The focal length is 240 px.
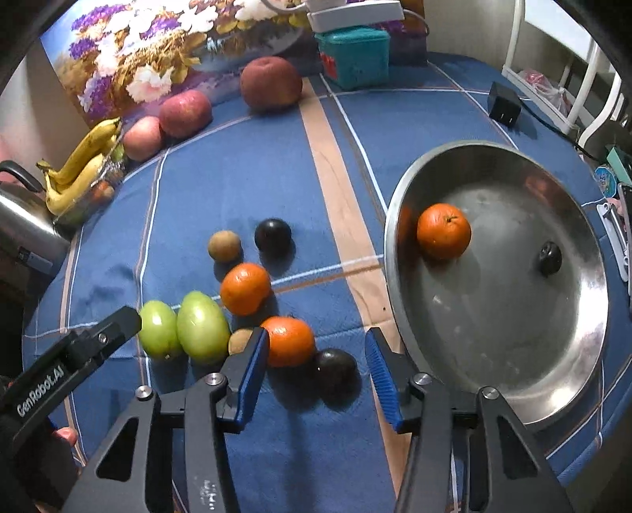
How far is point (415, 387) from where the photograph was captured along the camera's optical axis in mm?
73

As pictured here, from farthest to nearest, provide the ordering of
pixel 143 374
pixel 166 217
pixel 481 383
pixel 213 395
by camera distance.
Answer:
1. pixel 166 217
2. pixel 143 374
3. pixel 481 383
4. pixel 213 395

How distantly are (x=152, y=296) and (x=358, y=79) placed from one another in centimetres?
34.2

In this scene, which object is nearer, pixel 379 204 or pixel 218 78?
pixel 379 204

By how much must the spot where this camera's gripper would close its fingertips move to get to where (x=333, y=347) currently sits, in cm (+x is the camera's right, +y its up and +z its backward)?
(1.1, -1.4, -2.5)

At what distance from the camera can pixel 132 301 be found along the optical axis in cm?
19.5

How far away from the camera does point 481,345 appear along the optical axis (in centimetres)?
13.6

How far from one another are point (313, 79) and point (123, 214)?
1.072 feet

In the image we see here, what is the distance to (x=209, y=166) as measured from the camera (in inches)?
9.16

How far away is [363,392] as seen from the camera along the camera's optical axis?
0.141 metres

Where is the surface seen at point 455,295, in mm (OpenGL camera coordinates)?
(100, -17, -152)

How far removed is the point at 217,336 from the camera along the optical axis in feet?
0.474

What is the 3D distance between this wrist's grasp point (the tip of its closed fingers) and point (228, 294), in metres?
0.062

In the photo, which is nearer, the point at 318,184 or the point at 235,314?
the point at 235,314

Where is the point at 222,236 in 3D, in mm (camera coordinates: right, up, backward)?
(-71, 27, -174)

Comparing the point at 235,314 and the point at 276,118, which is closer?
the point at 235,314

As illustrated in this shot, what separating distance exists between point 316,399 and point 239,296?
84 mm

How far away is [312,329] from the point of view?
16.1cm

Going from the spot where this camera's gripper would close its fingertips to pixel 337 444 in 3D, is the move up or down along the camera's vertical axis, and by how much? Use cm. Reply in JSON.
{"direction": "down", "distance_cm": 7.9}

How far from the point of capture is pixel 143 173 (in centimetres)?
26.3

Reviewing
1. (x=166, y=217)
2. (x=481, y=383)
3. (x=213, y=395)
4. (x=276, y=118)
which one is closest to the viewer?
(x=213, y=395)

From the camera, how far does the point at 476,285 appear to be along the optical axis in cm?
15.1

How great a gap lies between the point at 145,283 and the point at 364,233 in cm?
20.9

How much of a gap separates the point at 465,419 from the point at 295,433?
11.8cm

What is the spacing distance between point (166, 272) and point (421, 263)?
0.714ft

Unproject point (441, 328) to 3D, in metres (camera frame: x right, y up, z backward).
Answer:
(0.086, -0.039, -0.146)

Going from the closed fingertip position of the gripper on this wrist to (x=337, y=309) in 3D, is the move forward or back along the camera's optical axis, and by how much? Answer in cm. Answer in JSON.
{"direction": "forward", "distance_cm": 3.4}
